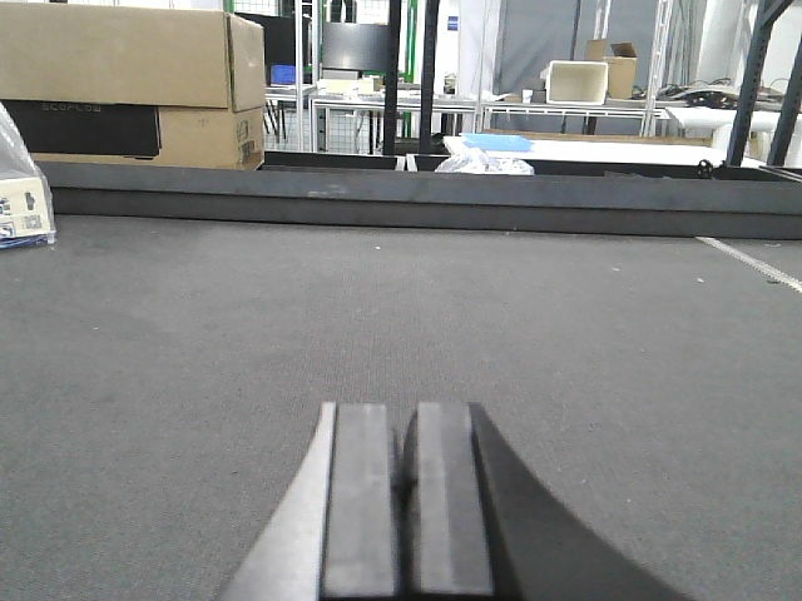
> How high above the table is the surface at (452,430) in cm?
18.2 cm
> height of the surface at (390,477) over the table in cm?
18.1 cm
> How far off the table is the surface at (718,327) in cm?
0.0 cm
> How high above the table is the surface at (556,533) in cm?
18.4 cm
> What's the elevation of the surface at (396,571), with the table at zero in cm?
18.0 cm
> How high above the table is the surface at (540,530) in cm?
18.4 cm
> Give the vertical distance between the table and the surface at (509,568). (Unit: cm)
18.5 cm
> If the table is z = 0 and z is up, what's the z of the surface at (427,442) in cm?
18.2 cm
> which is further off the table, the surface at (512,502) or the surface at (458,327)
the surface at (512,502)
